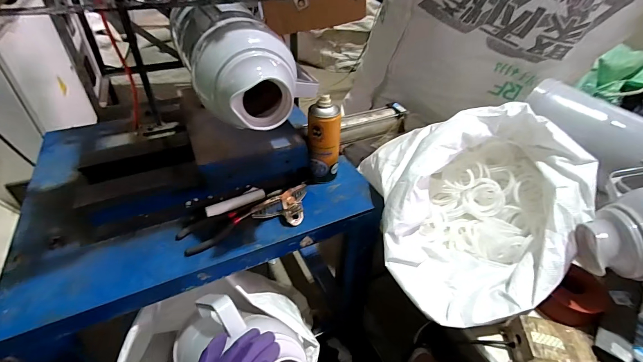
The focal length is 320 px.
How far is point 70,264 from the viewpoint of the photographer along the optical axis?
520mm

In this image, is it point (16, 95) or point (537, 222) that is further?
point (16, 95)

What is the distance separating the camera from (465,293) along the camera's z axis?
1.712 feet

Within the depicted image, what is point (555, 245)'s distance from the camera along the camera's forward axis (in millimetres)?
506

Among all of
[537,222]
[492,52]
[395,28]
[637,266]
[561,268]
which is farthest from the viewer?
[395,28]

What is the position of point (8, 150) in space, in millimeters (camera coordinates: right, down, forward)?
(-1050, -104, 1070)

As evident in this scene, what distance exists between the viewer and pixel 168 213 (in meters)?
0.597

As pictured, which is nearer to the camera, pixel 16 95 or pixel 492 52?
pixel 492 52

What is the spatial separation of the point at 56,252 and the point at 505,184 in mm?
847

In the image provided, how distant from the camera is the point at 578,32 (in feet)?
2.274

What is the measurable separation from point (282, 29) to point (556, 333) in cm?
71.2

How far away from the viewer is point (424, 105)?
94.7 centimetres

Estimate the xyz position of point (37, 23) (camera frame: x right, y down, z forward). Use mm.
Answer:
(-1124, -621, 1264)

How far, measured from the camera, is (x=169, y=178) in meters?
0.588

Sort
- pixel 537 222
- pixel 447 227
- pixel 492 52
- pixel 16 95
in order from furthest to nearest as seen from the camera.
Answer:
pixel 16 95, pixel 492 52, pixel 447 227, pixel 537 222

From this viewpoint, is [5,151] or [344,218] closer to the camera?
[344,218]

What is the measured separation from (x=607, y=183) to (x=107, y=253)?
850 mm

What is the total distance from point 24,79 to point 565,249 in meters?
1.473

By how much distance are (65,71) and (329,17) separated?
1450 mm

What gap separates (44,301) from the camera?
466mm

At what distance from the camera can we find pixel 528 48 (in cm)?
73.3

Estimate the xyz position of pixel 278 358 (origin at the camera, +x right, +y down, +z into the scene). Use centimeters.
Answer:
(-5.2, 21.5, 38.8)

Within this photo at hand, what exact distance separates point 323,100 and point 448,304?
1.342ft
